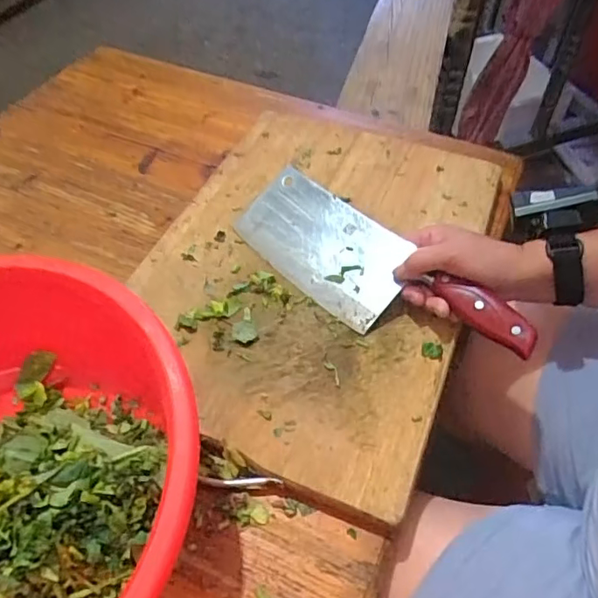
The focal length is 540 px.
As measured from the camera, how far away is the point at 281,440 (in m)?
0.419

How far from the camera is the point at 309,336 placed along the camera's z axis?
0.478 metres

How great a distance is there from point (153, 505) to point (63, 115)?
0.584m

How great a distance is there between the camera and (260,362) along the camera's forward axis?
462 mm

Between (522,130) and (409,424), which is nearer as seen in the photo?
(409,424)

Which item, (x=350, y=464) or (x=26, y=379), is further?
(x=26, y=379)

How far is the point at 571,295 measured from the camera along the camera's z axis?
1.452ft

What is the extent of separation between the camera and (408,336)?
478 mm

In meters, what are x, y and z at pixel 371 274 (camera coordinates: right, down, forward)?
(0.066, -0.022, 0.491)

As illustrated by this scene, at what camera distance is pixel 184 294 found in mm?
510

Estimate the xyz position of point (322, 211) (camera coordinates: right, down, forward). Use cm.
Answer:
(2.3, -8.6, 52.7)

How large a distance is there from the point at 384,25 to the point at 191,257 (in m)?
0.565

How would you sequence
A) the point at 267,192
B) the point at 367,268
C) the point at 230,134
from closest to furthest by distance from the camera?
the point at 367,268
the point at 267,192
the point at 230,134

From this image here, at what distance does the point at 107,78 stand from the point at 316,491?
660 millimetres

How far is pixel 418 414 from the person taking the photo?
43.1 centimetres

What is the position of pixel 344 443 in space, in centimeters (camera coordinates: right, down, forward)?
(3.6, 11.2, 41.7)

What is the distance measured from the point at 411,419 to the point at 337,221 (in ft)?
0.655

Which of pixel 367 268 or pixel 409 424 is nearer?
pixel 409 424

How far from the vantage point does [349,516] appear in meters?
0.394

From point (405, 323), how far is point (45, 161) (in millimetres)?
486

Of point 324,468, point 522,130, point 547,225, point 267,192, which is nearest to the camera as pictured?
point 324,468

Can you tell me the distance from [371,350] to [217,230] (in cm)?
20.5

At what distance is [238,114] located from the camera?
2.341ft
